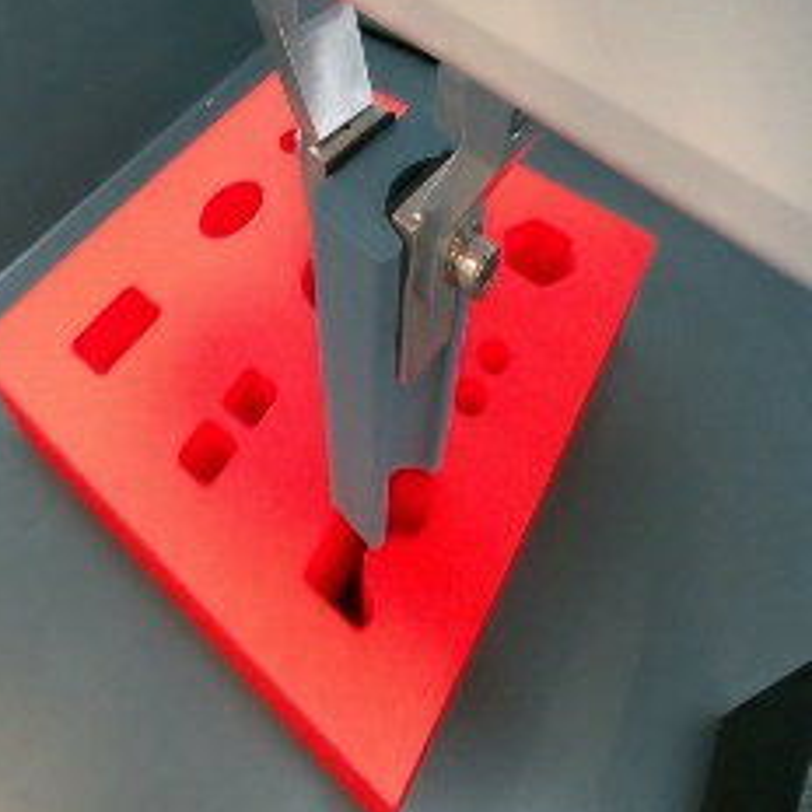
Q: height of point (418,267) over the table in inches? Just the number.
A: 5.6
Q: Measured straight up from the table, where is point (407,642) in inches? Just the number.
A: 1.9
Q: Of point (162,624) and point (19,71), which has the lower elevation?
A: point (162,624)
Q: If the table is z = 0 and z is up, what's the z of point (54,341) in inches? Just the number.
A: 1.9
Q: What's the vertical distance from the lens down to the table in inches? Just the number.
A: 8.9
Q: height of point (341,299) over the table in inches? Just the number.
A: 5.2
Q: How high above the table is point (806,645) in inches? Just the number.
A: 0.0
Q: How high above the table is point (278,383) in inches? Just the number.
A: 1.9
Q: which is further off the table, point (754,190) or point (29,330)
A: point (754,190)
